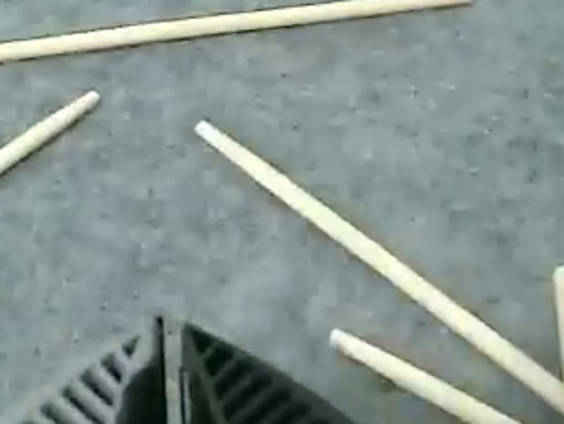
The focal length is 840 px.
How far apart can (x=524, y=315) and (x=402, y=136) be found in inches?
1.87

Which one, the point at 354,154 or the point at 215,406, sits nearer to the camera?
the point at 215,406

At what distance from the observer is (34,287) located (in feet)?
0.555

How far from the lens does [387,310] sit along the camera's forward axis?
17.6 centimetres

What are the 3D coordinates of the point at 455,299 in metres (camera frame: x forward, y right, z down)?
(0.179, 0.036, 0.018)

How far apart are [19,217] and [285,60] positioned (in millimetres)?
72

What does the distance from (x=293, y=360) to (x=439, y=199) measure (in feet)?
0.164

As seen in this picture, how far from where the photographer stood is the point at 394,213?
0.609ft

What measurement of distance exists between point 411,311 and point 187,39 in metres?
0.083

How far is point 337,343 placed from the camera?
0.559 feet

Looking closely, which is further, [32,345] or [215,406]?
[32,345]

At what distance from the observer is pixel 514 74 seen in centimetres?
20.6

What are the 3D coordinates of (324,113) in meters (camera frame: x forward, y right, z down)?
(0.195, 0.010, -0.023)

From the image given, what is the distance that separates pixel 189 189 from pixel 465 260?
6.1cm

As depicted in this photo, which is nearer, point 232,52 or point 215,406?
point 215,406

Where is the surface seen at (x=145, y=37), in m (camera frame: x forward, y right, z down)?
(0.198, -0.033, -0.042)

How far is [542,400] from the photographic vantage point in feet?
0.557

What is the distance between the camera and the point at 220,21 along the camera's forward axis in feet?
0.663

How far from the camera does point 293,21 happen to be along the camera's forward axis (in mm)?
204

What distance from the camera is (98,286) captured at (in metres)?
0.171
